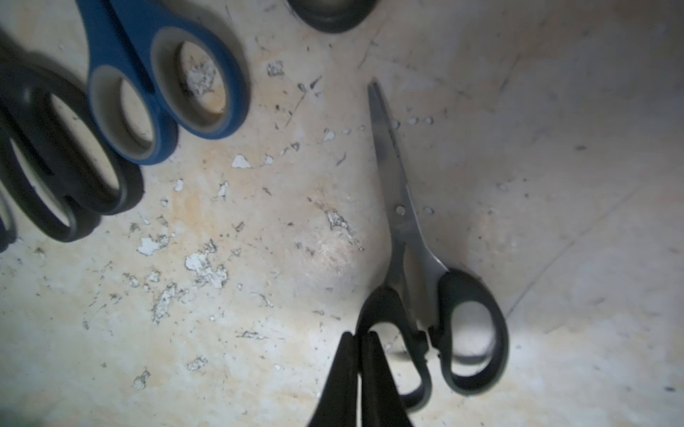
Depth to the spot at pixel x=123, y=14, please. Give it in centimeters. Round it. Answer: The spot at pixel x=123, y=14 sits about 8 centimeters away.
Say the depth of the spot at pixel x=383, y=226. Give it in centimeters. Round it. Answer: Approximately 9 centimeters.
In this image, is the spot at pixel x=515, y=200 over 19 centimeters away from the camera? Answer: no
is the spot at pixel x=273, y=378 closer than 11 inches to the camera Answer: yes
